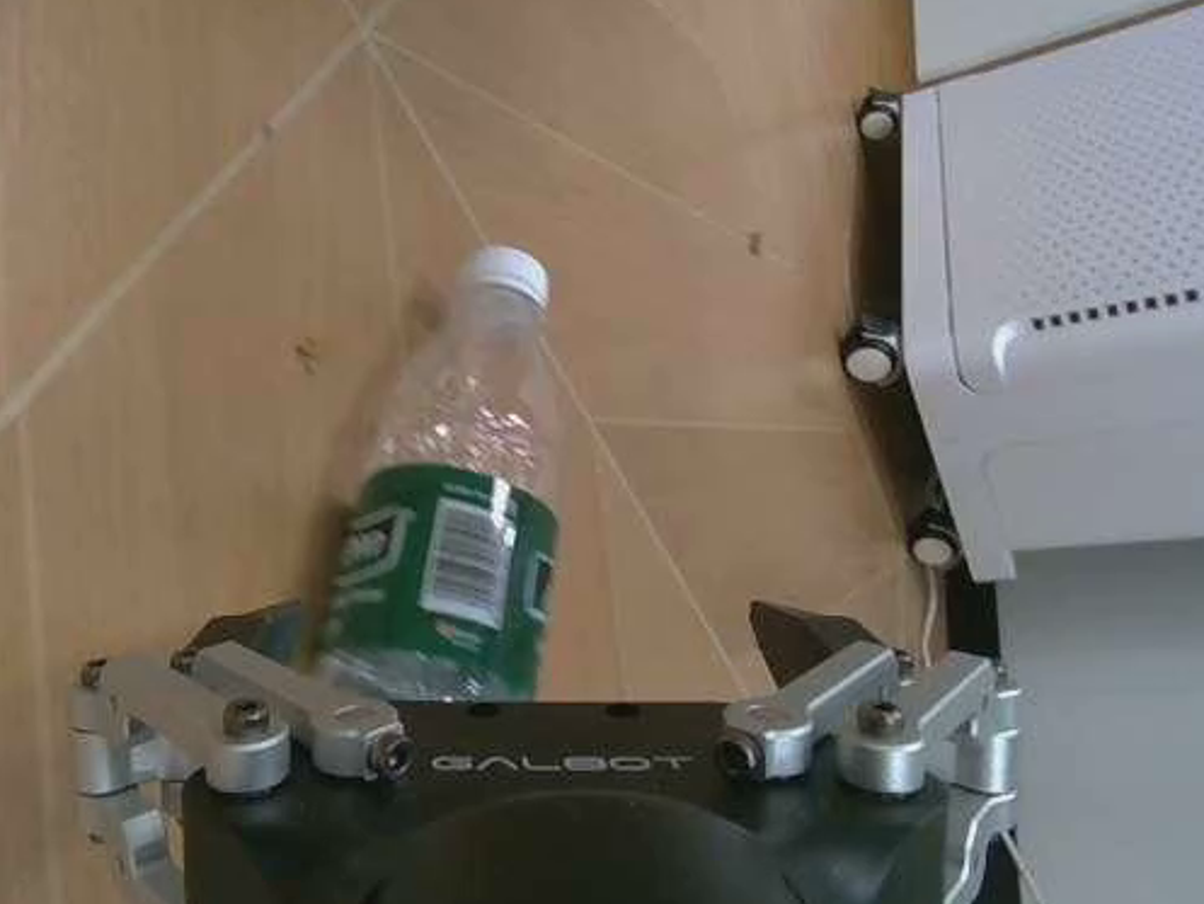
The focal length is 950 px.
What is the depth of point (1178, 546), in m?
1.126
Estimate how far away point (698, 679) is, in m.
0.498
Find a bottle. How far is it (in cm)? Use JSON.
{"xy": [442, 582], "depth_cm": 24.9}
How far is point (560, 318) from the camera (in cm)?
43.5
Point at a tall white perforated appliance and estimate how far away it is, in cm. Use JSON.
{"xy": [1088, 178], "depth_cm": 93.2}
